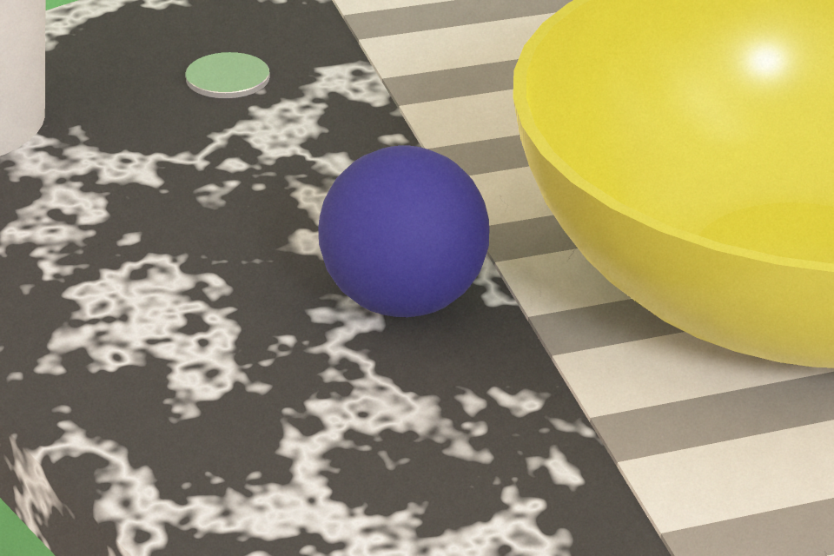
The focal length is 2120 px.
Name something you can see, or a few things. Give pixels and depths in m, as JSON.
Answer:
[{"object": "ball", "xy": [404, 231], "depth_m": 0.473}]

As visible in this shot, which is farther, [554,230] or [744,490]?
[554,230]

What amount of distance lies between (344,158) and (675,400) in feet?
0.43

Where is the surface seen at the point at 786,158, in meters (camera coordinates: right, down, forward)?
(0.094, -0.031, 0.542)

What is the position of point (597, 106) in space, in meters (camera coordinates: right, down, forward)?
(0.045, -0.042, 0.525)

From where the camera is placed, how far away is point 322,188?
546 millimetres

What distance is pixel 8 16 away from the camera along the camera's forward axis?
53.6 centimetres

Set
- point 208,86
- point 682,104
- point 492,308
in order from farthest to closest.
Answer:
1. point 208,86
2. point 682,104
3. point 492,308

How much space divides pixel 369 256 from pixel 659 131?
9.9 centimetres

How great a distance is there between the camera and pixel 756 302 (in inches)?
17.12

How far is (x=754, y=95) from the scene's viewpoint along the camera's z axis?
21.49 inches

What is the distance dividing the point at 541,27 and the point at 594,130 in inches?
1.22

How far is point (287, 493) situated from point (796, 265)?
11.5 centimetres

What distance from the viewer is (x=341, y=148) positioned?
563 mm

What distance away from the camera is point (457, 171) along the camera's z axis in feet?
1.59

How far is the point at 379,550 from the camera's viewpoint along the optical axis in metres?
0.43

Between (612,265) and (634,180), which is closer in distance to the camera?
(612,265)

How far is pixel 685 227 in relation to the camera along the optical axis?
0.52m
